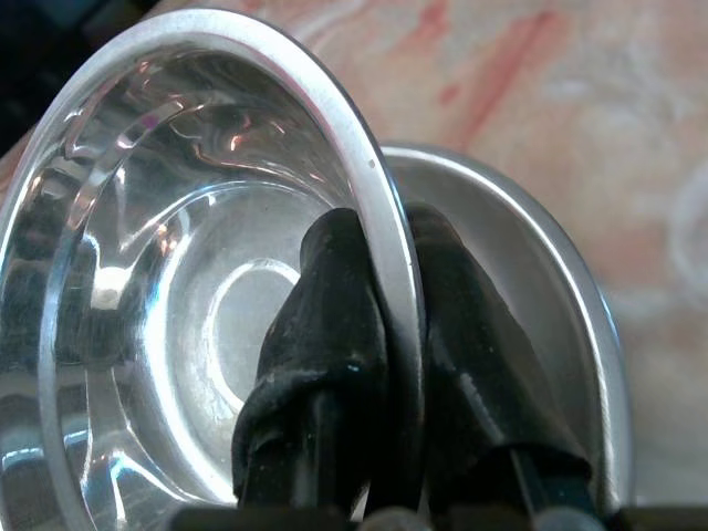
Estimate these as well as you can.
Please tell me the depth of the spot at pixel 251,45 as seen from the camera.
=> 3.2in.
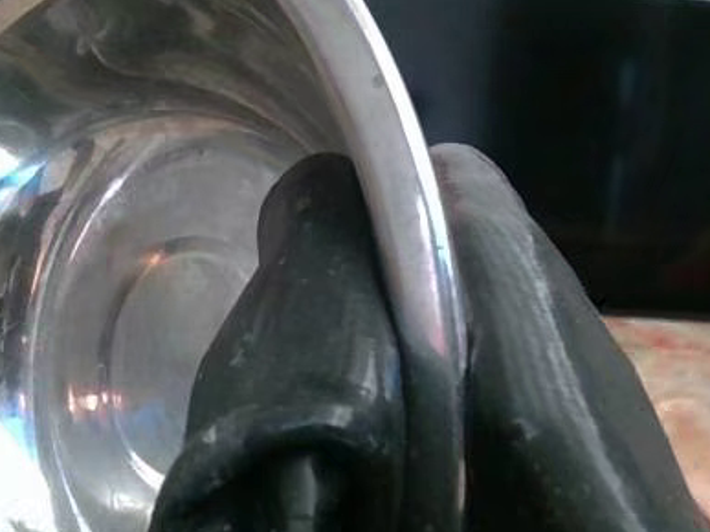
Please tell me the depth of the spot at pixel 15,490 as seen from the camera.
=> 5.8in.
